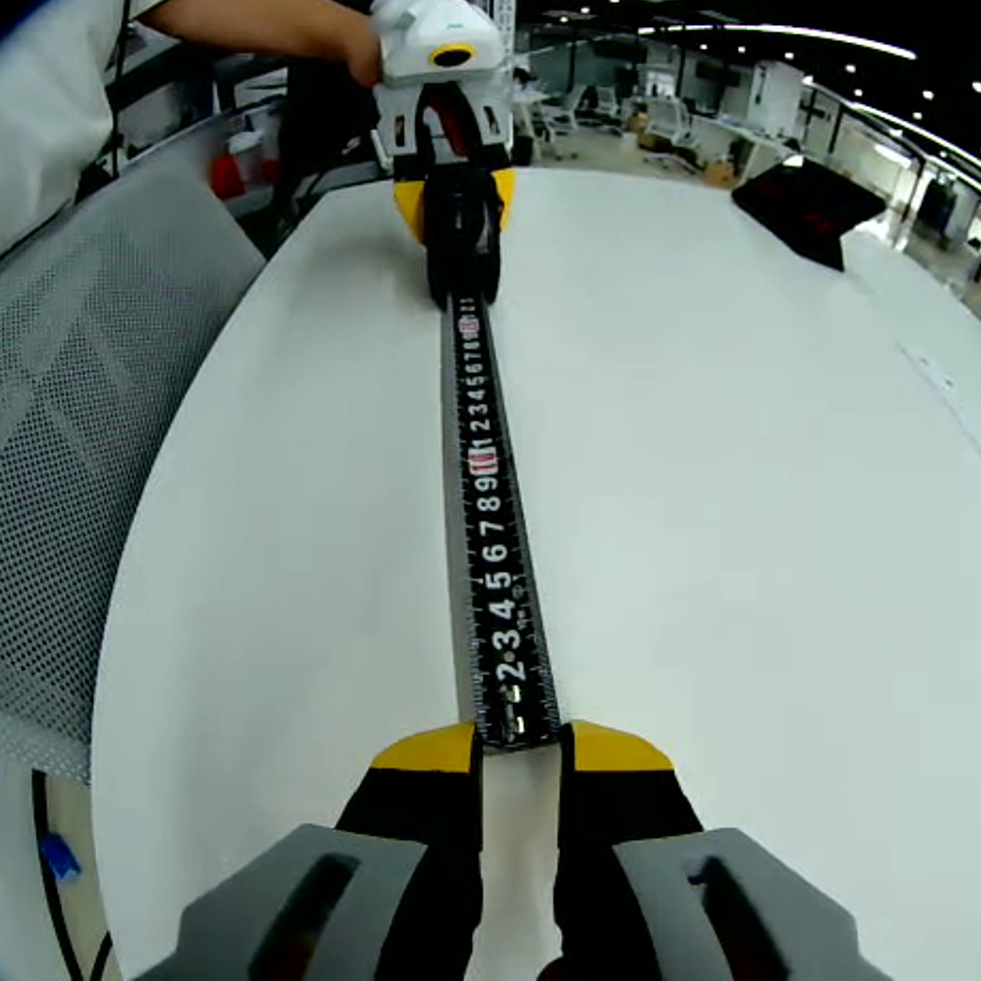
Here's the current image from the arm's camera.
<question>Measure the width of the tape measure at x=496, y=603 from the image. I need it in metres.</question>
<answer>I'd put it at 0.028 metres.</answer>
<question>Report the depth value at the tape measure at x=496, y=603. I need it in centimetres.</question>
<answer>14.3 centimetres.</answer>
